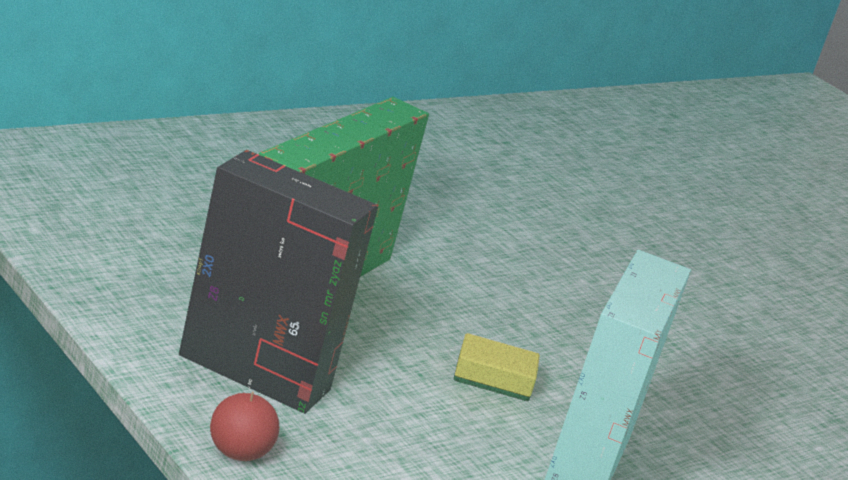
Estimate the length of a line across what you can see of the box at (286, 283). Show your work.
True size ≈ 16.7 cm
Opposite edges: (197, 261), (353, 301)
Size in the image = √((353 - 197)² + (301 - 261)²) = 161 px
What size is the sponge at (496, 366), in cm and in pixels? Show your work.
True size ≈ 8.9 cm
Opposite edges: (459, 356), (536, 378)
Size in the image = √((536 - 459)² + (378 - 356)²) = 80 px
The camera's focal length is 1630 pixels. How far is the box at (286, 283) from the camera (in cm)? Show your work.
Distance from the camera = focal length · true size / size in the image = 1630 · 16.7 / 161 = 169.1 cm
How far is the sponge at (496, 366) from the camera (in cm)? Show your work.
Distance from the camera = focal length · true size / size in the image = 1630 · 8.9 / 80 = 181.3 cm
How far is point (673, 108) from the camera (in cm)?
277.9
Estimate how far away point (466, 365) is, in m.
1.822
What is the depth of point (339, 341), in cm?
171.3
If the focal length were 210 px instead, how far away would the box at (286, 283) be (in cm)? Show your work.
Distance from the camera = focal length · true size / size in the image = 210 · 16.7 / 161 = 21.8 cm
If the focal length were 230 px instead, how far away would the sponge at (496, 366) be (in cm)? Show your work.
Distance from the camera = focal length · true size / size in the image = 230 · 8.9 / 80 = 25.6 cm
